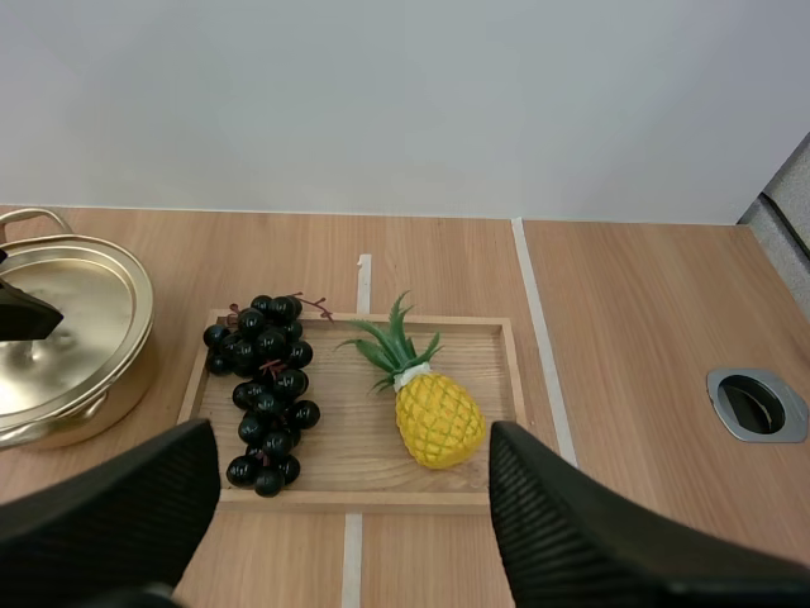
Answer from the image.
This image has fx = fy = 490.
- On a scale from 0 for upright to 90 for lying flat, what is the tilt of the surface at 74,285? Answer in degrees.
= 80
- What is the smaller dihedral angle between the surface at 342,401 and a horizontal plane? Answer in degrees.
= 0
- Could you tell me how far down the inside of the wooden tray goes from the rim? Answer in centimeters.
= 1.6
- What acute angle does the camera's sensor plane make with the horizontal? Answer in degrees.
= 37
